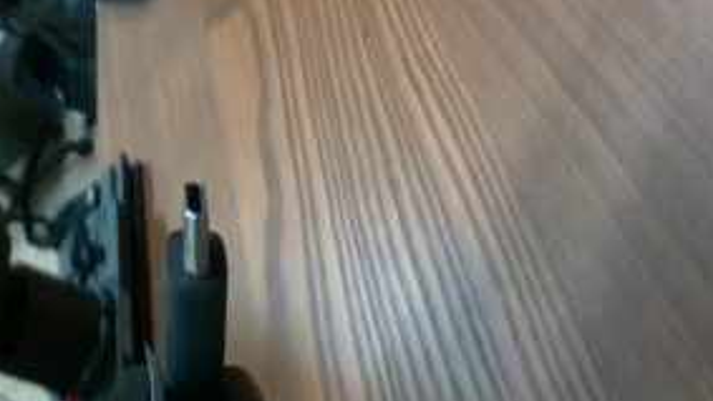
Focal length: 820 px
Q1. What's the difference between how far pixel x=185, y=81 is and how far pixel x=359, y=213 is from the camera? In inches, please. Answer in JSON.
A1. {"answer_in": 6.9}

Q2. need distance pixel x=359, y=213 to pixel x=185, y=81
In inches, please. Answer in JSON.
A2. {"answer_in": 9.1}

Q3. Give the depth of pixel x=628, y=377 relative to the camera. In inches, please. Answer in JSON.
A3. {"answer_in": 11.3}

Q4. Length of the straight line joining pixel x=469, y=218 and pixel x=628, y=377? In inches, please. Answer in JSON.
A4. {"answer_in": 3.6}

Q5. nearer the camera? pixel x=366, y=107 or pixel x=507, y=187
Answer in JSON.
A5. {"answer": "pixel x=507, y=187"}

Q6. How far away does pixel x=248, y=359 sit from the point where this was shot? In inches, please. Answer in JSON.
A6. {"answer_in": 16.4}

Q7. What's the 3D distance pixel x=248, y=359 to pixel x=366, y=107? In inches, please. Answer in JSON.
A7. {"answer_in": 5.5}

